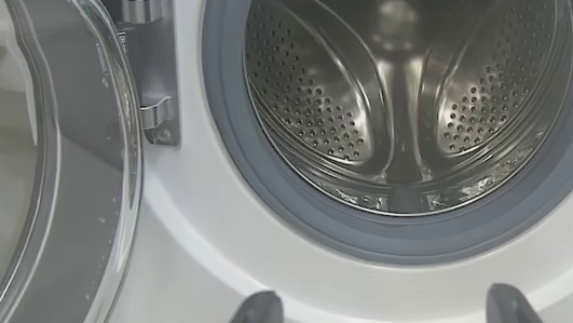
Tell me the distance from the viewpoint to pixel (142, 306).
51.5 centimeters or so.
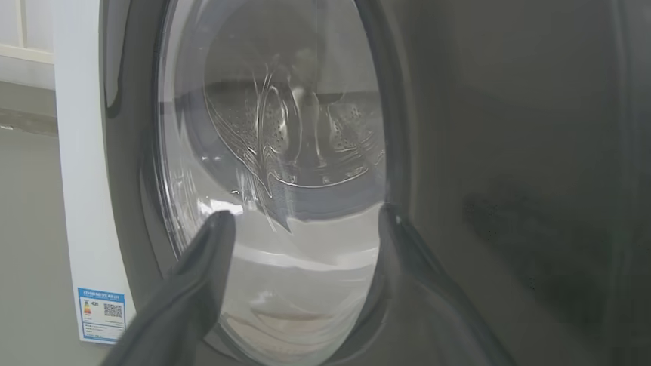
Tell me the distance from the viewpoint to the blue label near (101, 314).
55.4 centimeters or so.
